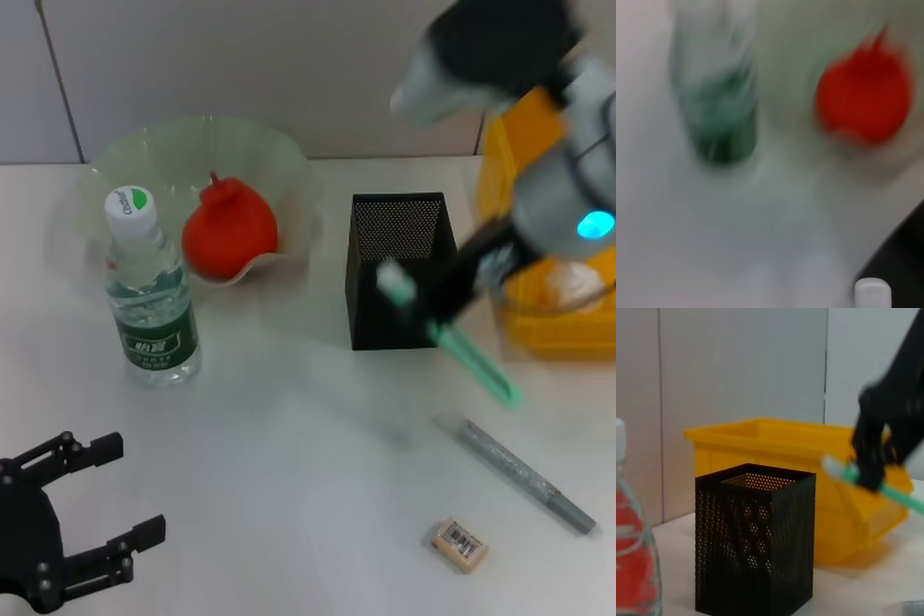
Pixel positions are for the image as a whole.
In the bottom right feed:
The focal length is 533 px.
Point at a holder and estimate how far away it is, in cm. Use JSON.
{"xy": [753, 545], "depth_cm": 39.7}
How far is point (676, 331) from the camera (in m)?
0.620
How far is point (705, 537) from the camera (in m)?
0.416
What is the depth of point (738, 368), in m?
0.730
